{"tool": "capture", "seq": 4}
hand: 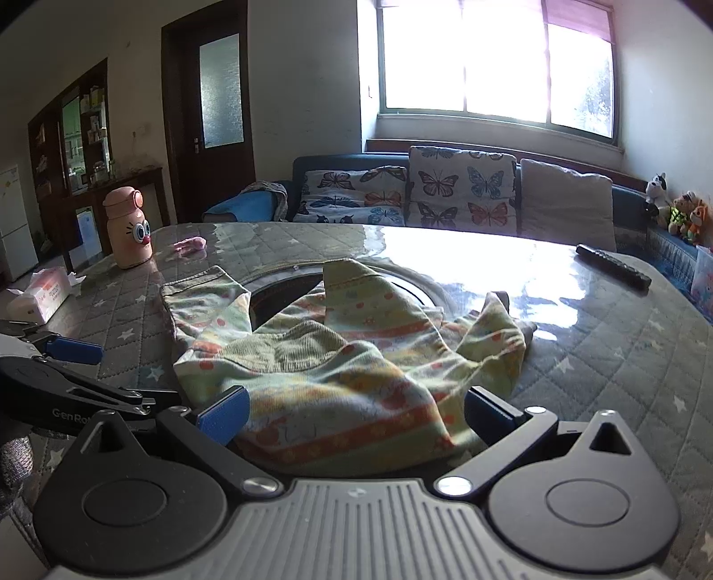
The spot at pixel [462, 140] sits 2.21 metres from the camera.
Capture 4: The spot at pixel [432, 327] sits 0.31 metres from the camera.
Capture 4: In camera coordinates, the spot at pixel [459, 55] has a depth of 1.98 metres.
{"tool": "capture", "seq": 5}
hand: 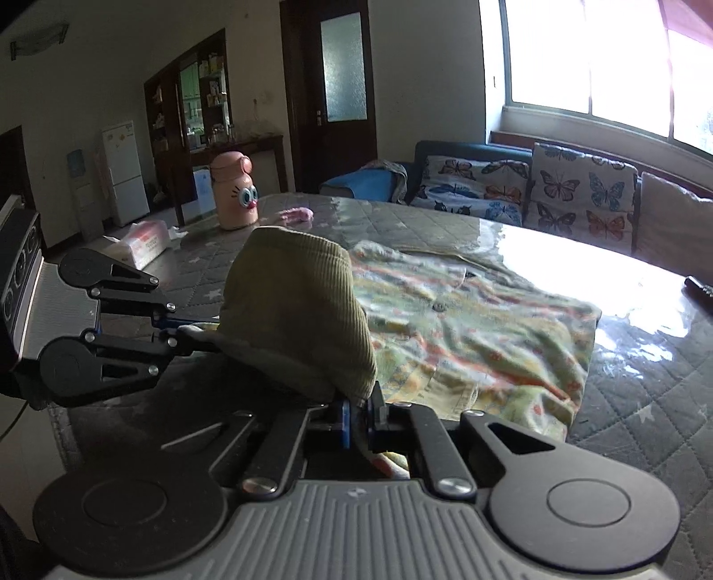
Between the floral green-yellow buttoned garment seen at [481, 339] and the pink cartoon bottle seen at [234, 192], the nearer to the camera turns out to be the floral green-yellow buttoned garment.
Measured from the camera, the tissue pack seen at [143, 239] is 0.50 metres away.
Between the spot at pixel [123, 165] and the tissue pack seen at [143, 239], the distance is 4.33 metres.
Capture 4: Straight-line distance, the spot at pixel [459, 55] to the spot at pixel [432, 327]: 2.75 metres.
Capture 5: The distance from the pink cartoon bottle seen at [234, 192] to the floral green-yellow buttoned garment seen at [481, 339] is 0.52 metres.
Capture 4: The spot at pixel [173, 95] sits 2.01 metres from the camera.
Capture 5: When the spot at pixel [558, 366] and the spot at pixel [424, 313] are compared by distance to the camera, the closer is the spot at pixel [558, 366].
